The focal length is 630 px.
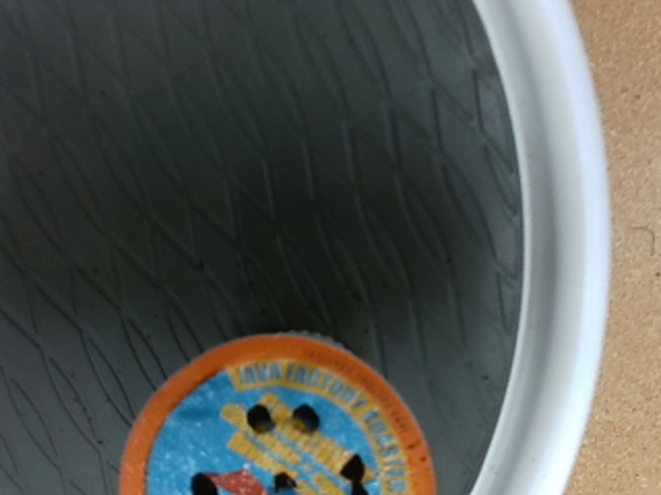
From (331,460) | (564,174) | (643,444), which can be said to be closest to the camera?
(331,460)

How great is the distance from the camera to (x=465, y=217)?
143mm

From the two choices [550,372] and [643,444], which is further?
[643,444]

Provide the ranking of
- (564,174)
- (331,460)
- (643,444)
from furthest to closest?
(643,444) → (564,174) → (331,460)

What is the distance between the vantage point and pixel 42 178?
0.140 meters

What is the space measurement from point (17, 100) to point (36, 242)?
31 mm

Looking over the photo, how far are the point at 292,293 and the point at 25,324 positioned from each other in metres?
0.060

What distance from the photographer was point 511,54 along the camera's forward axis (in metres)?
0.137

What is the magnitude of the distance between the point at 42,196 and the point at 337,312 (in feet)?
0.231

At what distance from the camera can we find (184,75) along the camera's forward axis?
139 mm

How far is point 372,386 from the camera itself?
0.101 meters

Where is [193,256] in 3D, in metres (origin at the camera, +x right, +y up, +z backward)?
(-0.033, -0.002, -0.143)

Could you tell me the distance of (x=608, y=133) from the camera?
1.052ft

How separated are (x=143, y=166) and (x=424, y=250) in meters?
0.066

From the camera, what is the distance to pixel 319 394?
101 millimetres

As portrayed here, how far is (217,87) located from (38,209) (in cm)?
4.8

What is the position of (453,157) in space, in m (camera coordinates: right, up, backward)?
(0.025, 0.020, -0.142)

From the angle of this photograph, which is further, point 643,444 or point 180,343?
point 643,444

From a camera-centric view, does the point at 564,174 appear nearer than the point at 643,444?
Yes

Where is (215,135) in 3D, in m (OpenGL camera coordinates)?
(-0.028, 0.025, -0.141)

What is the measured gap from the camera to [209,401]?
101 mm

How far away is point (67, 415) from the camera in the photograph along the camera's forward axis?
5.74 inches

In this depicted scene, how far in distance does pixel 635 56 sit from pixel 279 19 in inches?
9.65
